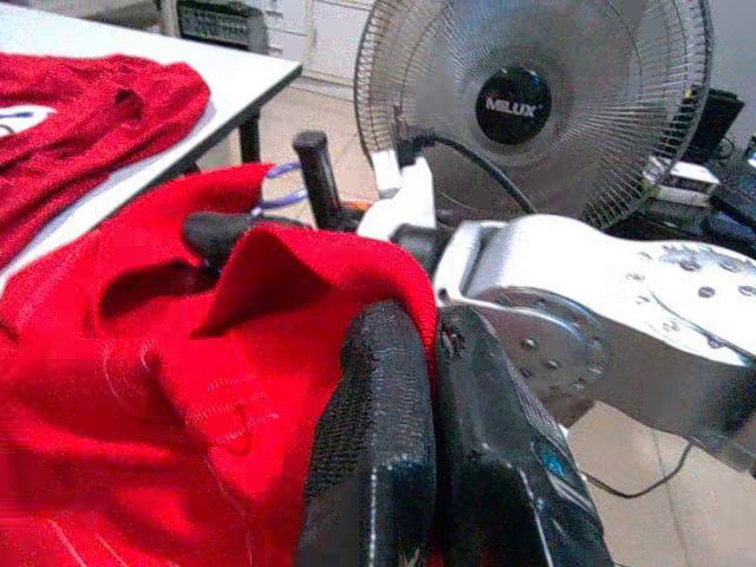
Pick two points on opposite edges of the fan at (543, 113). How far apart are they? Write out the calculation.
True span ~ 47.8 cm
Edge pixels: (357, 113), (699, 113)
Span in the image = 699 - 357 = 342 px
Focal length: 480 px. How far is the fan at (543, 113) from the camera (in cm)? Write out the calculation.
Distance = focal length * true span / span in the image = 480 * 47.8 / 342 = 67.1 cm
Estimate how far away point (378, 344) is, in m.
0.07
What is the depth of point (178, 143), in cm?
47.2
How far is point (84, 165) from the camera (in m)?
0.39
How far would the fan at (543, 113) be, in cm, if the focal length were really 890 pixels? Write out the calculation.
Distance = focal length * true span / span in the image = 890 * 47.8 / 342 = 124.4 cm
